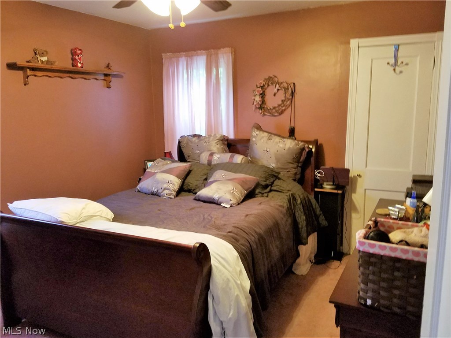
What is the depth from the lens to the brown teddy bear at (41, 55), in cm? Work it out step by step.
Opposite edges: (26, 61), (55, 64)
Actual span across the view ~ 24.3 cm
Span in pixels = sqrt((55 - 26)**2 + (64 - 61)**2) = 29 px
Focal length ~ 340 px
Distance = focal length * actual span / span in pixels = 340 * 24.3 / 29 = 284.9 cm
